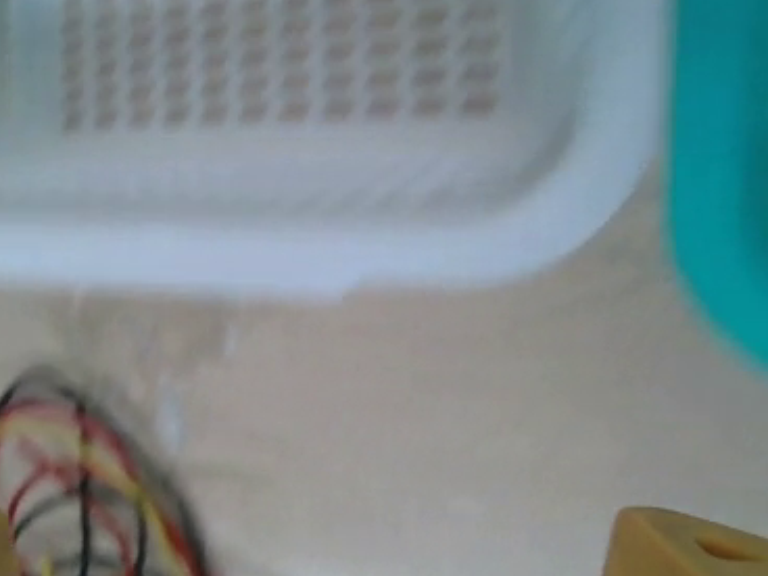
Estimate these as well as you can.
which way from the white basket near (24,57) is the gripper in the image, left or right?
Right
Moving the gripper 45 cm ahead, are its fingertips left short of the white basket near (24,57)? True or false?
False
